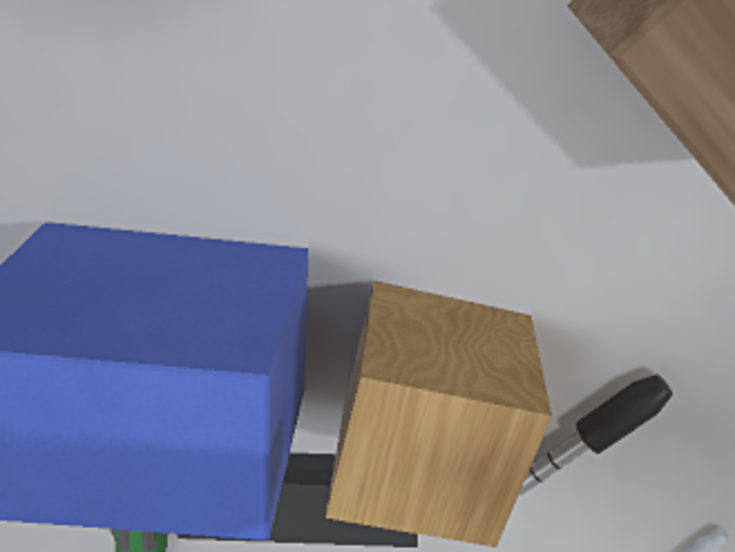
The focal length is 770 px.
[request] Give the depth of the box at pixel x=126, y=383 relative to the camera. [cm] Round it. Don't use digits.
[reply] sixteen centimetres
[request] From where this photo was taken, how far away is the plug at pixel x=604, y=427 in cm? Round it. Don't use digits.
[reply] twenty-two centimetres
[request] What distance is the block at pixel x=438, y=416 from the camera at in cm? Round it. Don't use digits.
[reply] eighteen centimetres
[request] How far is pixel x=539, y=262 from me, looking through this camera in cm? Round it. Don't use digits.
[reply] twenty-one centimetres
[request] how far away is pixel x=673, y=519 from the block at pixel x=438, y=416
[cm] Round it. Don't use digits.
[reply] twelve centimetres
